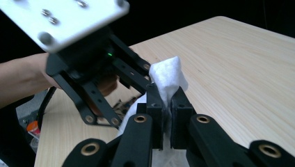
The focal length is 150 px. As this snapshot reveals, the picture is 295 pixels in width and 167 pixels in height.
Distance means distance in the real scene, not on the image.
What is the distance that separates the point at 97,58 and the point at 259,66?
329mm

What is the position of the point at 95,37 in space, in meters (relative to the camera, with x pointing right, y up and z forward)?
(-0.040, 0.035, 0.115)

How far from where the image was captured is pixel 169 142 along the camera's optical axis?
84 millimetres

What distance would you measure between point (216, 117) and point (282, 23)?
50.48 inches

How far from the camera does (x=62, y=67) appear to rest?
0.450 feet

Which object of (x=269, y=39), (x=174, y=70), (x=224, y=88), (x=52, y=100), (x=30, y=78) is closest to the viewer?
(x=174, y=70)

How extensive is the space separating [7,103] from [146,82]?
0.781 ft

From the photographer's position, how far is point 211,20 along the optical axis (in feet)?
1.714

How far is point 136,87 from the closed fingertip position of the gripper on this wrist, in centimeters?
5.1

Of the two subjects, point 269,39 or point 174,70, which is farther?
point 269,39

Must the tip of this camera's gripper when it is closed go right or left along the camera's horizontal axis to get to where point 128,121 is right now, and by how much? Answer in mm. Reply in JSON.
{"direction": "left", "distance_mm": 17}

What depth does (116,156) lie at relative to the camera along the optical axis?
49 mm

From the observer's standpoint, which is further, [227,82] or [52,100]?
[52,100]

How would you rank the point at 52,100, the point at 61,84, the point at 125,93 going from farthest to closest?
1. the point at 52,100
2. the point at 125,93
3. the point at 61,84

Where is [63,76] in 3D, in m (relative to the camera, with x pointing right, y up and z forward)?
(-0.077, 0.006, 0.138)

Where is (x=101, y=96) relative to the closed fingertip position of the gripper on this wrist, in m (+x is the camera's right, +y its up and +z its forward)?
(-0.051, -0.006, 0.028)

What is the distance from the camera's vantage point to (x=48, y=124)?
292mm

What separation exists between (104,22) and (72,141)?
0.232m

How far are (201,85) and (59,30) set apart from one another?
268 millimetres

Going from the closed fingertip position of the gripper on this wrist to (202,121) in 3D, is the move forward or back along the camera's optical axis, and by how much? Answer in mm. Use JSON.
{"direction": "back", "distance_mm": 46}

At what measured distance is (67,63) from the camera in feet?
0.422

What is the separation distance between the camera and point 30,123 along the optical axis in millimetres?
1169

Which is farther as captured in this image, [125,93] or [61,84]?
[125,93]

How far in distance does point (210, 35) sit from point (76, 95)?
0.426m

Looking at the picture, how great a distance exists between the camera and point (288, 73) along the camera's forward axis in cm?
28.6

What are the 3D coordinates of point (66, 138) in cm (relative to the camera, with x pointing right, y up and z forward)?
(-14.1, -9.6, 26.3)

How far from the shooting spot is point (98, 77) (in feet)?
0.505
